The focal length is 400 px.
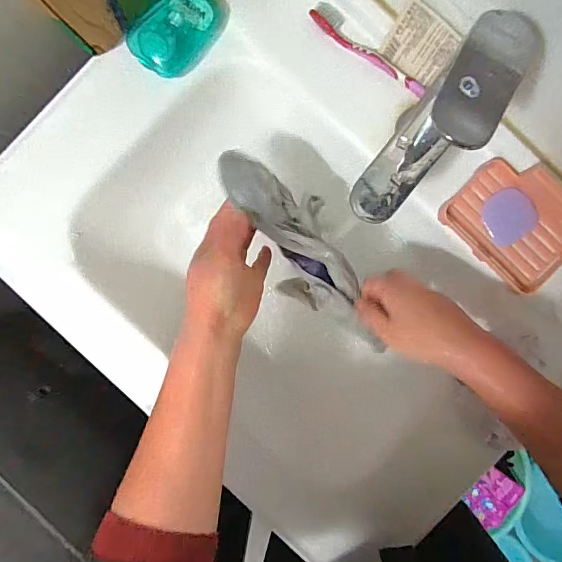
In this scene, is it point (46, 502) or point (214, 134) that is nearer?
point (214, 134)

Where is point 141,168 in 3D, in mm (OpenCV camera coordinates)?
(-155, -126, 450)

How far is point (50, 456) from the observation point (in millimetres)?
560

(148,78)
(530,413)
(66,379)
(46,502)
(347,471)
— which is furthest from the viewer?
(66,379)

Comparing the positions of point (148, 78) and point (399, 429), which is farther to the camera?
point (399, 429)

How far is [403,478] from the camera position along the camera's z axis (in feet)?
1.437

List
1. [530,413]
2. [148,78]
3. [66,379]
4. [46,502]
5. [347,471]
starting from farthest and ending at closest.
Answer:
[66,379] > [46,502] > [347,471] > [148,78] > [530,413]

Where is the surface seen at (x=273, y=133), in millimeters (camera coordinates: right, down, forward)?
(-8, -180, 483)

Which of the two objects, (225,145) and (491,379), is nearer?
(491,379)

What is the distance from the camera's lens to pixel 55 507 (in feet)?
1.795

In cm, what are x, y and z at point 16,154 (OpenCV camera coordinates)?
(-26.7, -12.9, 41.7)

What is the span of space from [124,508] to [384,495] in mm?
273

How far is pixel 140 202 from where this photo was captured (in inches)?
18.42

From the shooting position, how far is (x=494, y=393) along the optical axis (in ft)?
1.015

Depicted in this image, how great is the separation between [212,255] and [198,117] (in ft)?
0.615

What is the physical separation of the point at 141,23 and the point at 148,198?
0.175 metres

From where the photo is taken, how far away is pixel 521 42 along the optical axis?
9.22 inches

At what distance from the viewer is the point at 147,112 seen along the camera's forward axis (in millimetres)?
423

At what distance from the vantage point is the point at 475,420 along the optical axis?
1.379ft

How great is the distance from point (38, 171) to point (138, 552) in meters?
0.363

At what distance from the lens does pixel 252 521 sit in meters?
0.432

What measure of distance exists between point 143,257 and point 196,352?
206 millimetres

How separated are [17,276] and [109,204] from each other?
0.385 ft
